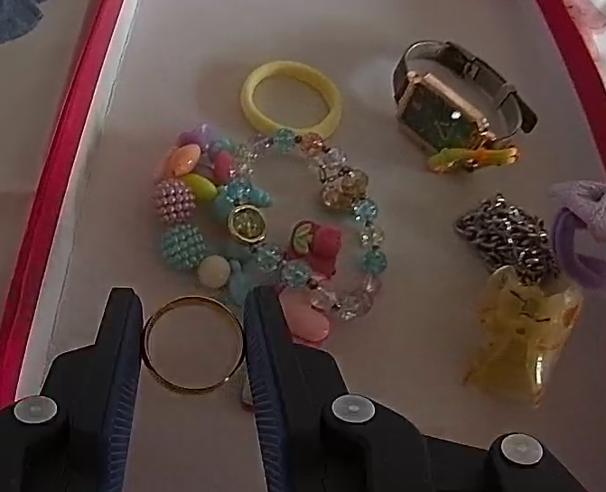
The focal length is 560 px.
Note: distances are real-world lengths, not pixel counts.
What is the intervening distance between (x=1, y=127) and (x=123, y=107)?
1.74 inches

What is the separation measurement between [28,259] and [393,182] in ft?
0.418

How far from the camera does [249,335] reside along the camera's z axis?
0.369ft

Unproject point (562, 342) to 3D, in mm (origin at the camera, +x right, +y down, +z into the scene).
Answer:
(84, 33, 163)

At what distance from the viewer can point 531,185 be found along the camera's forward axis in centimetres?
21.9

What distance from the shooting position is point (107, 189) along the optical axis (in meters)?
0.169

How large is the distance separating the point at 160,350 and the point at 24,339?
3.9cm

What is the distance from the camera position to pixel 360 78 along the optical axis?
0.221 m

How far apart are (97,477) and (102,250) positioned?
3.77 inches

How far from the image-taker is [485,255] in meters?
0.196

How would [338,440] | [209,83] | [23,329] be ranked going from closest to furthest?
[338,440], [23,329], [209,83]

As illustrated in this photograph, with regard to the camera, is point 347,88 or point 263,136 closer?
point 263,136

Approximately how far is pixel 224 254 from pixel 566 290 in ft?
0.370

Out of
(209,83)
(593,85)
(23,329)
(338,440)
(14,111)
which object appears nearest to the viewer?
(338,440)

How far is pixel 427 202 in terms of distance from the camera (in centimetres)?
20.0

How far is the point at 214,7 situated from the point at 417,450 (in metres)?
0.200

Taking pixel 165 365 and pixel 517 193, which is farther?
pixel 517 193

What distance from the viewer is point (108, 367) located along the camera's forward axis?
9.1 cm

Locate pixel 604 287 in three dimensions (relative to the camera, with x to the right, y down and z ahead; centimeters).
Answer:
(9.8, 1.6, 16.1)

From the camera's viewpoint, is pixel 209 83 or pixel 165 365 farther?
pixel 209 83

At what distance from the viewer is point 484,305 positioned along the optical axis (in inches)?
6.81

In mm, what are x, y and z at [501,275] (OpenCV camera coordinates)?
(66, 11, 178)

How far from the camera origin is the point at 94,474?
7.5cm
